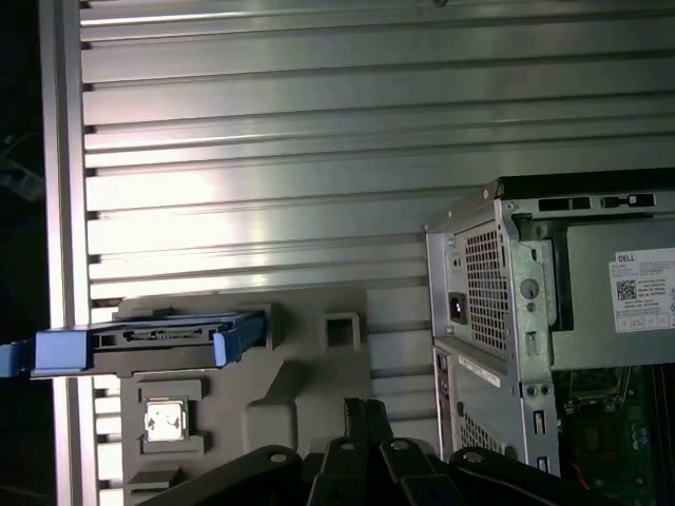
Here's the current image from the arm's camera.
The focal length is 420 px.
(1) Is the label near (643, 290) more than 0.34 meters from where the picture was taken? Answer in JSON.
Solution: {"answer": false}
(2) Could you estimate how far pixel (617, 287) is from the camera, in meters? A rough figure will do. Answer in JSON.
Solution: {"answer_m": 0.22}
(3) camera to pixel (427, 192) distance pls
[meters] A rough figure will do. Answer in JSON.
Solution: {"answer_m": 0.38}
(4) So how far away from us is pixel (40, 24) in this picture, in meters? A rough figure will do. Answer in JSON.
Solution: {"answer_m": 0.38}
